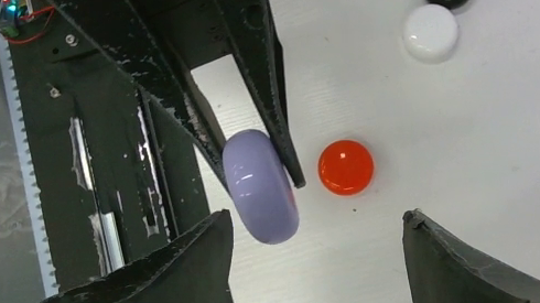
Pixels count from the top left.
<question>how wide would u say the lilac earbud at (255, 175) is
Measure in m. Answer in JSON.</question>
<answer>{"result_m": 0.023}</answer>
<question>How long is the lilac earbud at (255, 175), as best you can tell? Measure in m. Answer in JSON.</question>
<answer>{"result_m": 0.048}</answer>
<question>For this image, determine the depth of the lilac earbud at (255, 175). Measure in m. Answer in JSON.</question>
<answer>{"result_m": 0.167}</answer>
